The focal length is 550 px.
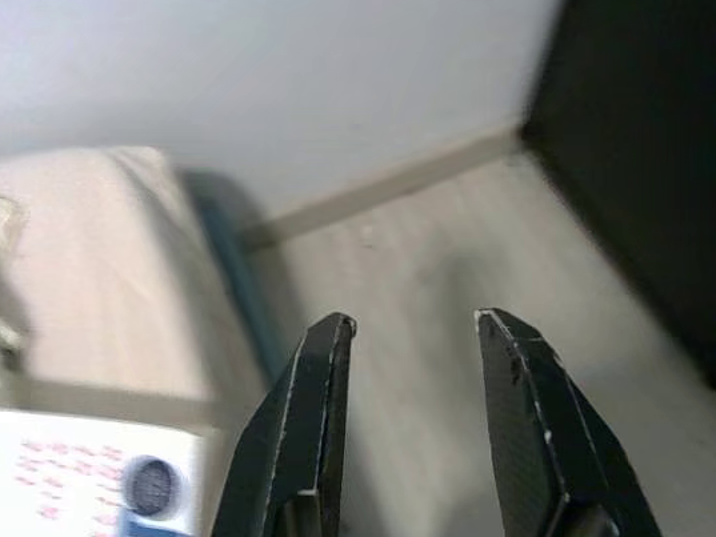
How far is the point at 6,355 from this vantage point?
1.243 ft

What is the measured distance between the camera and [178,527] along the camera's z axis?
0.298 m

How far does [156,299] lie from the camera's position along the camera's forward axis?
419 mm

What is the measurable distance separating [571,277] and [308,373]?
807 mm

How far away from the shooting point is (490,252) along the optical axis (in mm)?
843

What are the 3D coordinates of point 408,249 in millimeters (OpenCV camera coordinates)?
(81, -32, 857)

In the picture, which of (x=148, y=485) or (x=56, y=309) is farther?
(x=56, y=309)

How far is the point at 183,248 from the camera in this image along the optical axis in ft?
1.553

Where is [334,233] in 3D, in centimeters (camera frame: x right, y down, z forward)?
(-3.8, -5.8, 87.9)

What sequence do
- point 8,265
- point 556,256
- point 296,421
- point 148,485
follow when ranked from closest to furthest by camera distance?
point 296,421, point 148,485, point 8,265, point 556,256

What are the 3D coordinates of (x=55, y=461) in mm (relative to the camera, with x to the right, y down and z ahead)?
(-168, 107, 306)

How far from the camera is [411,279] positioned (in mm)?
836

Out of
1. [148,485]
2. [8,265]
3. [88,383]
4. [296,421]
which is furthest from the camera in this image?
[8,265]

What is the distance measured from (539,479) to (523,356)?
0.064 ft

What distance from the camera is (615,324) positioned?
2.597ft

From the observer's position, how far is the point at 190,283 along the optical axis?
447 mm

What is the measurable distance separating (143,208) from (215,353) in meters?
0.145

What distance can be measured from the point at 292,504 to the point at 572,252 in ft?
2.760

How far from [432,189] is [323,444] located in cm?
85.2

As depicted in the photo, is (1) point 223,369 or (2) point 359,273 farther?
(2) point 359,273

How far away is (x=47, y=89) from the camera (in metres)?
0.517

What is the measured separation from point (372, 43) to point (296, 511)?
61.9cm
